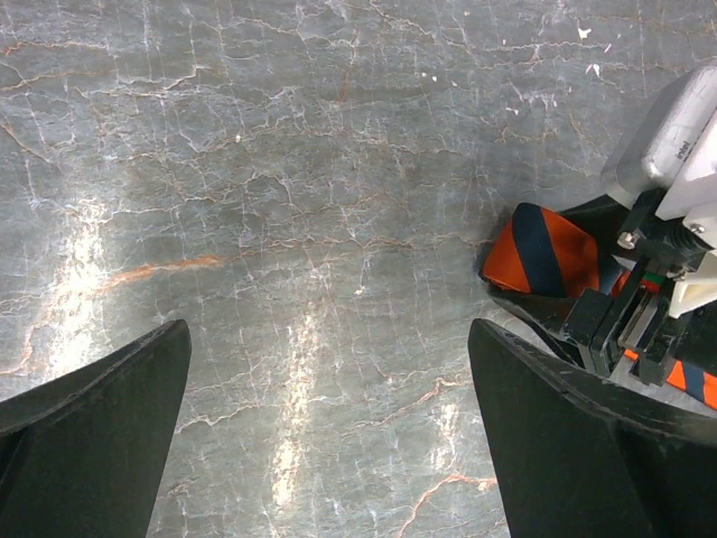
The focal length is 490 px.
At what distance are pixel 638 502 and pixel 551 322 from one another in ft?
0.570

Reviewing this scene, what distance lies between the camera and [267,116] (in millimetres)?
251

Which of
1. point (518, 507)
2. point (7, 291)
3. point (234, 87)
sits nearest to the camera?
point (518, 507)

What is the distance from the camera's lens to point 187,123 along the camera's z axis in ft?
0.776

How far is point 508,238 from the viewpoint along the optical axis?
0.930 feet

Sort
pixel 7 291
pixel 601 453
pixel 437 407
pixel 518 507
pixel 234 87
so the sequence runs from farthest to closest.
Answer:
1. pixel 437 407
2. pixel 234 87
3. pixel 7 291
4. pixel 518 507
5. pixel 601 453

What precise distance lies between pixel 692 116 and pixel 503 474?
0.385 feet

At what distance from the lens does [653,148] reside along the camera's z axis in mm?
150

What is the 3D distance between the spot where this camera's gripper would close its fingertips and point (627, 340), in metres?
0.120

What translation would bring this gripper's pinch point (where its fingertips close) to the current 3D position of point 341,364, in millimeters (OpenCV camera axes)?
(-1, 36, 129)

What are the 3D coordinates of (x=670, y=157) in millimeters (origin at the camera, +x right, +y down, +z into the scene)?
(94, -34, 150)

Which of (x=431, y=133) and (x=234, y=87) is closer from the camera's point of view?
(x=234, y=87)

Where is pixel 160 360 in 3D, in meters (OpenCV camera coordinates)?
(-0.050, 0.023, 0.121)

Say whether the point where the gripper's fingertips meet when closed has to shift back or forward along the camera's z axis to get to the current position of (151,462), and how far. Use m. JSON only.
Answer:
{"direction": "back", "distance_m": 0.034}

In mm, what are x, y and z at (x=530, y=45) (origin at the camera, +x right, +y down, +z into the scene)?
(107, -140, 308)

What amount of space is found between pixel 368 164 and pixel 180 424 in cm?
17.3

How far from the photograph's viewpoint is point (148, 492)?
0.112m

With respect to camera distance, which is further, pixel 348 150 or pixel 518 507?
pixel 348 150

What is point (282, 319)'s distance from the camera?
263mm

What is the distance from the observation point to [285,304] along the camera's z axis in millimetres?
263

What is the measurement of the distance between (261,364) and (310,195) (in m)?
0.096

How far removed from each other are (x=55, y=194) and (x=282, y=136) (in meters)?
0.113

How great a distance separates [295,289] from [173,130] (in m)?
0.102

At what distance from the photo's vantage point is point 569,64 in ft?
1.051

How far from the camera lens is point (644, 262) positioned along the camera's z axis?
0.188m

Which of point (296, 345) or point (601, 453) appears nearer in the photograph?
point (601, 453)

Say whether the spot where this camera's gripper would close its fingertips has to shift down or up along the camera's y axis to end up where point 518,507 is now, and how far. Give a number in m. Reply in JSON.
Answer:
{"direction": "down", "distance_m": 0.035}
